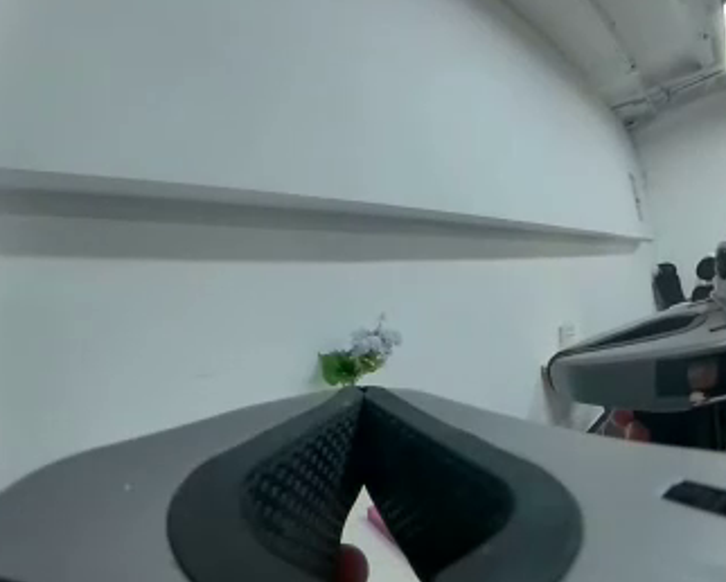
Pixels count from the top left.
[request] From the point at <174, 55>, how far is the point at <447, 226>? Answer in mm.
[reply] 1133 mm
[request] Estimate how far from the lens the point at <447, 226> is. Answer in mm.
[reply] 1364 mm
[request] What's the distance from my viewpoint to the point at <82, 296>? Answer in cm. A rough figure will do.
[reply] 65 cm
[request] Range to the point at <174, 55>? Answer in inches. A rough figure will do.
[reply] 24 in
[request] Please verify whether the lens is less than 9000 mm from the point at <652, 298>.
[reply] Yes
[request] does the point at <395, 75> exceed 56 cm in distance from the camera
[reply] Yes
